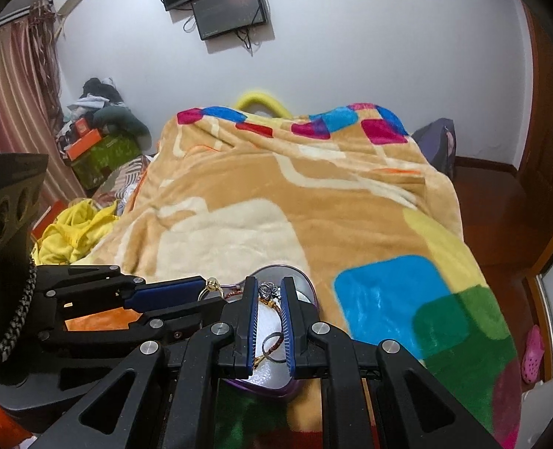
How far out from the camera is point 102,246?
298 millimetres

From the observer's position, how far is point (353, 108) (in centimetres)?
59.7

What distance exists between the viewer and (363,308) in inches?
6.51

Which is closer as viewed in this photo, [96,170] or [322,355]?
[322,355]

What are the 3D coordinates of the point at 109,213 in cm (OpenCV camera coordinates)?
(-51.0, -3.7, 56.2)

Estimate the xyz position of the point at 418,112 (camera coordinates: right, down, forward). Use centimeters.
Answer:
(88.8, -69.4, 109.0)

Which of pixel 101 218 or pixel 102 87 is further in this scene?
pixel 102 87

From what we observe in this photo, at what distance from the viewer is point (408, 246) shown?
20.0 cm

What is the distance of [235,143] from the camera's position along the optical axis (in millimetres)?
540

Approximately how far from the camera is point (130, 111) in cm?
135.4

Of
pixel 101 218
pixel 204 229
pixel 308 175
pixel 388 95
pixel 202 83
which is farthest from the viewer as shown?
pixel 202 83

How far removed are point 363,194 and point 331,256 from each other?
0.376 feet

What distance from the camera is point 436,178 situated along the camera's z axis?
363mm

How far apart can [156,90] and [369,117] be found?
4.748 ft

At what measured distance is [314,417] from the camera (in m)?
0.104

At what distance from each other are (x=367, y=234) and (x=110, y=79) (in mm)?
2020

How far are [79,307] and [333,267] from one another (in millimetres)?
204

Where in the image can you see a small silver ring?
(266, 290)
